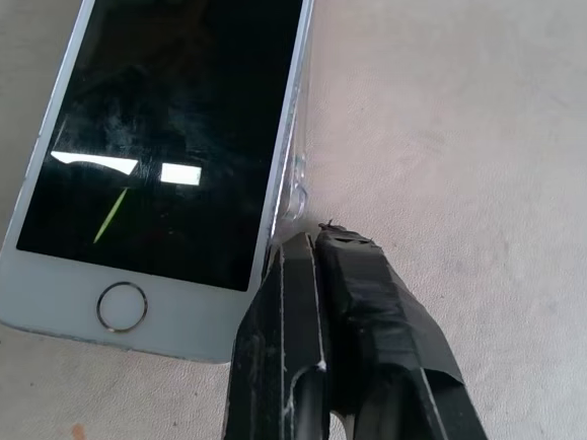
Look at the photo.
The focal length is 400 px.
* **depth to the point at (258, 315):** 6.7 centimetres
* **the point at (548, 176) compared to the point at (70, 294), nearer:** The point at (70, 294)
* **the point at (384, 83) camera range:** 12.1 centimetres
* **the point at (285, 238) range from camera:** 10.7 centimetres
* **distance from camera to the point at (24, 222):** 8.6 centimetres
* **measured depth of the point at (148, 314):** 8.5 centimetres
